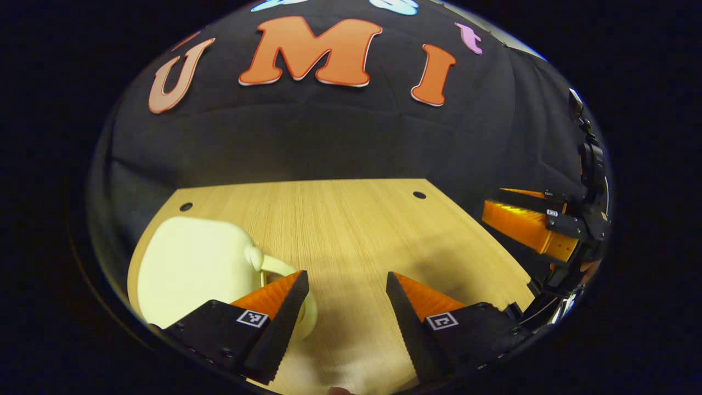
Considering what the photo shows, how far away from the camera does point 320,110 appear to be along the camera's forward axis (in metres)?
0.50

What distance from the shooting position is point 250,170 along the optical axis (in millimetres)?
589

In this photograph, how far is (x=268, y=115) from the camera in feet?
1.50

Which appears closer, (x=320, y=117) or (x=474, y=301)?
(x=474, y=301)

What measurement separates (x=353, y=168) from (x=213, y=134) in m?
0.58

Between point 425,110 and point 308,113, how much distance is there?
429mm

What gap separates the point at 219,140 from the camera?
452 millimetres

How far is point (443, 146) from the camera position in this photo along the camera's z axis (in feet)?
2.18

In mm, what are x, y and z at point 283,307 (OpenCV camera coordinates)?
(-41, 72, 82)

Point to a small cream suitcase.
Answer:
(189, 263)

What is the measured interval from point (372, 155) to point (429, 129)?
10.44 inches

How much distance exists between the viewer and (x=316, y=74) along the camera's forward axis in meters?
0.39

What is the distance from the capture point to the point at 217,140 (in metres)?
0.45

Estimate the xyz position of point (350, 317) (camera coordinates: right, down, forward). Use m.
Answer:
(-0.001, 0.276, 0.292)

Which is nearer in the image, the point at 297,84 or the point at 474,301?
the point at 474,301

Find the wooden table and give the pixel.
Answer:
(351, 230)

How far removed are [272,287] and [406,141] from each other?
0.69 m

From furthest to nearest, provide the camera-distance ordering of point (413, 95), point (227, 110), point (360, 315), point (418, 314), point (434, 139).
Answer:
1. point (434, 139)
2. point (413, 95)
3. point (227, 110)
4. point (360, 315)
5. point (418, 314)

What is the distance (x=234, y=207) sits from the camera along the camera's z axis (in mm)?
560
